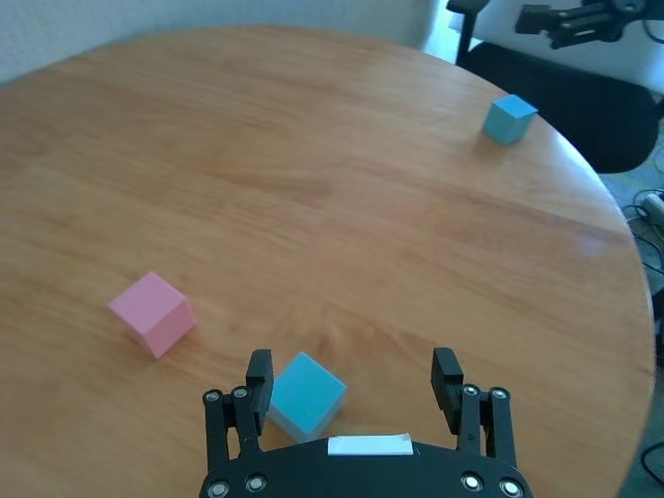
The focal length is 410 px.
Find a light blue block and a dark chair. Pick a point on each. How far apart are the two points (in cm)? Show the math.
Light blue block: at (305, 394), depth: about 20.0 cm
Dark chair: at (582, 103), depth: about 107.9 cm
Difference across the image: about 83.9 cm
Depth difference = 107.9 - 20.0 = 87.9 cm
Straight-line distance = sqrt(difference across the image^2 + depth difference^2) = sqrt(83.9^2 + 87.9^2) = 121.5 cm
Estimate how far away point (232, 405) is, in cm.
14.2
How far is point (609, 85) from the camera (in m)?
1.148
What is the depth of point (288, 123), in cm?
38.7
